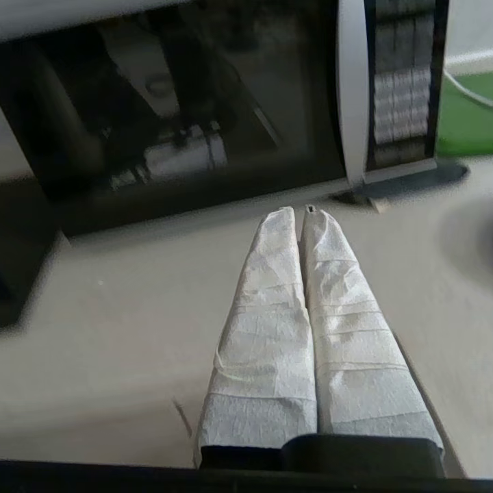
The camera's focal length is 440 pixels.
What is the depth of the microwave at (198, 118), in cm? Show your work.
Physical size: about 48.5 cm
Edge pixels: (6, 118), (436, 118)
Apparent size = 436 - 6 = 430 px
Depth = focal length * physical size / apparent size = 440 * 48.5 / 430 = 49.6 cm
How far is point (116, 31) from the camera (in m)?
0.42
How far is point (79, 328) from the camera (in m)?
0.48
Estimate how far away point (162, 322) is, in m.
0.46
